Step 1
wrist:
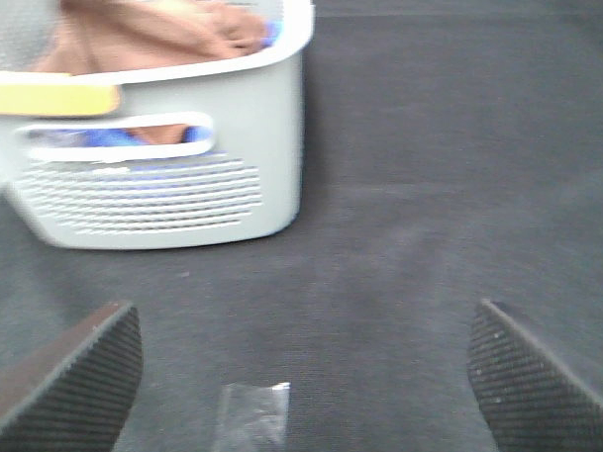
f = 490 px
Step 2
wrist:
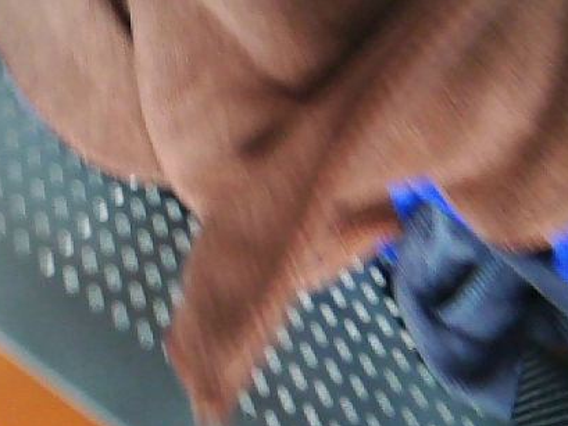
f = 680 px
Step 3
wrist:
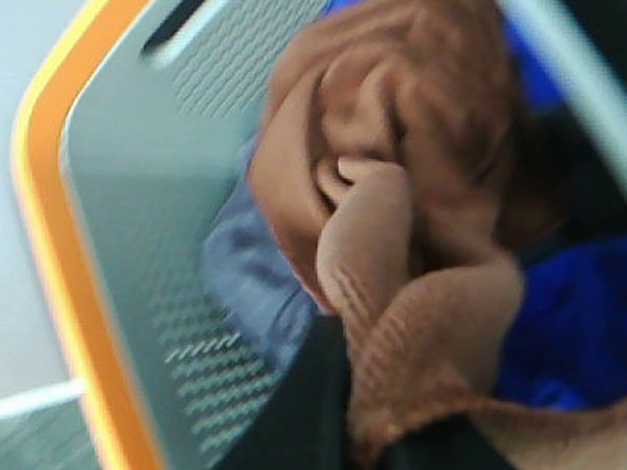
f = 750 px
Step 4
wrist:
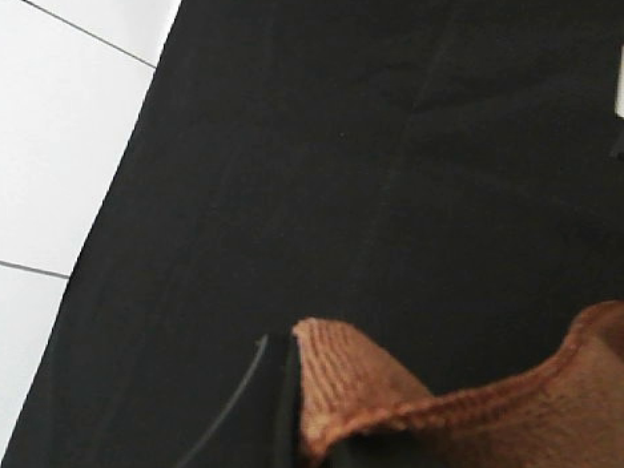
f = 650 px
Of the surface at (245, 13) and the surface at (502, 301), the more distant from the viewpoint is the surface at (245, 13).
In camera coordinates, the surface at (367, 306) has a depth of 72.1 centimetres.
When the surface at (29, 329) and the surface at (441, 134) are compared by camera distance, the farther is the surface at (29, 329).
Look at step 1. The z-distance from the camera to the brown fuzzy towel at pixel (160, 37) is 43.2 centimetres.
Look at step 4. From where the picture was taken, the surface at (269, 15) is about 94.9 centimetres away.
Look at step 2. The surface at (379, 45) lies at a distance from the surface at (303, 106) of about 2.6 centimetres.
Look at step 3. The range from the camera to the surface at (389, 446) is 8.3 centimetres.
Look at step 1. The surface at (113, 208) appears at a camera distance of 39.1 centimetres.
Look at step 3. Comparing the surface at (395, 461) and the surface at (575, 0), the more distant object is the surface at (575, 0).
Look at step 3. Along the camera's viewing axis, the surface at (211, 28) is 41.2 centimetres out.
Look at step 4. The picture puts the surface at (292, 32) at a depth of 90.6 centimetres.
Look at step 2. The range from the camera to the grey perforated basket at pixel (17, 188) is 24.5 centimetres.
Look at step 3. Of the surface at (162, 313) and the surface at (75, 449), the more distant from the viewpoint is the surface at (75, 449).
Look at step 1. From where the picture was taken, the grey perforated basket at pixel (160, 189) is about 37.3 centimetres away.
